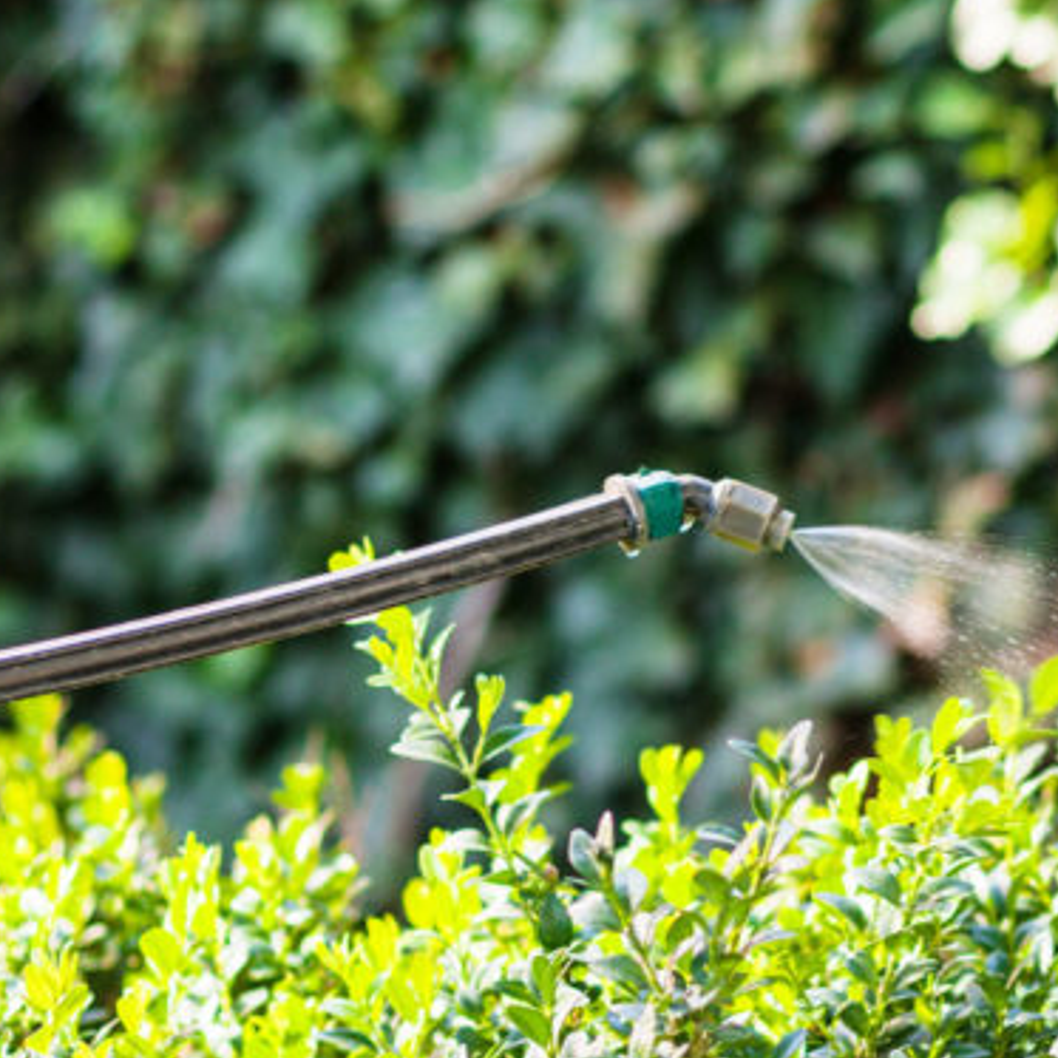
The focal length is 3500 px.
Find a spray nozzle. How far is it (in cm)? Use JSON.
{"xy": [702, 509], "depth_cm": 110.3}
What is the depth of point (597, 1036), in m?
0.982
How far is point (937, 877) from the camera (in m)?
1.022
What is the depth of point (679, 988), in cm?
97.0
